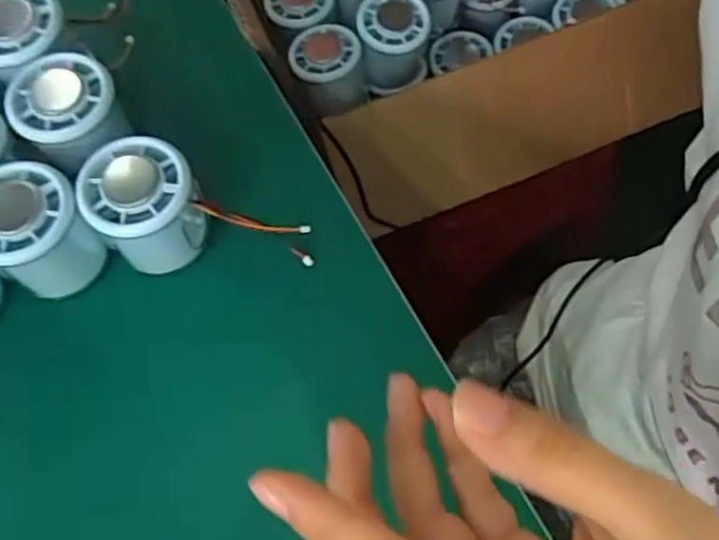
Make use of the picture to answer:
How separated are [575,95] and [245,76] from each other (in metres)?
0.266

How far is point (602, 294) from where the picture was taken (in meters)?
0.484

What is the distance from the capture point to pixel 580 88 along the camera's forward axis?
0.559 m

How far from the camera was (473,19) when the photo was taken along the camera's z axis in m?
0.642

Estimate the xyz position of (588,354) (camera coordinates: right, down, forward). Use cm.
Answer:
(15.0, 5.5, 44.8)

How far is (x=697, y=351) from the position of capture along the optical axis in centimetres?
30.0

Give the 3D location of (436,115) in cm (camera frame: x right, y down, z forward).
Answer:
(6.1, -12.1, 54.7)

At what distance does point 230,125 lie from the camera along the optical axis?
1.534 feet

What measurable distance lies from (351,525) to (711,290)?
7.47 inches

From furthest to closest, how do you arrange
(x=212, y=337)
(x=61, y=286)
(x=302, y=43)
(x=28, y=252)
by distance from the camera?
(x=302, y=43)
(x=212, y=337)
(x=61, y=286)
(x=28, y=252)

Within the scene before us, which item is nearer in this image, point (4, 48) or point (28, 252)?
point (28, 252)

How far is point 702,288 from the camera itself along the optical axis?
11.15 inches

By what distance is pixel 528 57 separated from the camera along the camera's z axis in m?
0.548

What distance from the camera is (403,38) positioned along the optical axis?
0.544m

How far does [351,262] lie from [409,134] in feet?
0.429

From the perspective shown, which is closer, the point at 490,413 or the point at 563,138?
the point at 490,413

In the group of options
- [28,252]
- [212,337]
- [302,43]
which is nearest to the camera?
[28,252]

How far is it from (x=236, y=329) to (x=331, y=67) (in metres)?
0.227

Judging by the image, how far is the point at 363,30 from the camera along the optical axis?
548 millimetres

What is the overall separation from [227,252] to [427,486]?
267 millimetres

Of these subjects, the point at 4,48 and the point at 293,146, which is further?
the point at 293,146

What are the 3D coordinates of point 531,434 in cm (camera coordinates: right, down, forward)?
(4.4, 4.3, 17.5)

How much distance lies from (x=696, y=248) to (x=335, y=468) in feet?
0.607
